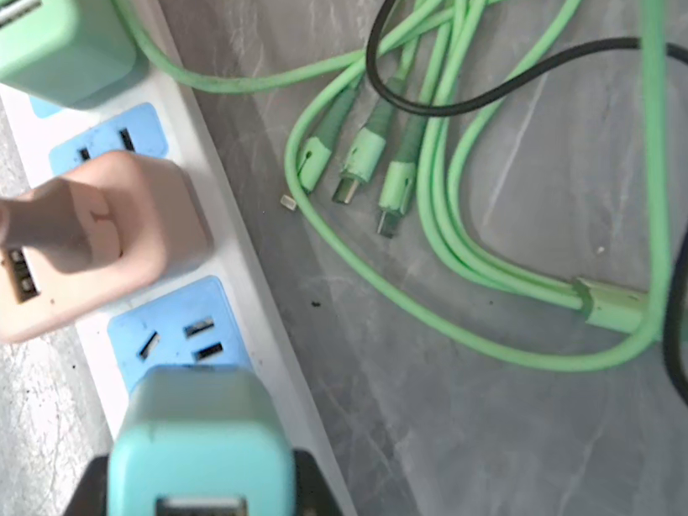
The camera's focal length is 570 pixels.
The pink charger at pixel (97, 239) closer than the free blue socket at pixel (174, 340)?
Yes
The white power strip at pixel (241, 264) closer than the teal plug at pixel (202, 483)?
No
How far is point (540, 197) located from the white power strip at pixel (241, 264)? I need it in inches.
3.5 inches
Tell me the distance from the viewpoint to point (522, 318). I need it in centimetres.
18.4 centimetres
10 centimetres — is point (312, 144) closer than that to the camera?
No
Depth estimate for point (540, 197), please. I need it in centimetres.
18.2 centimetres
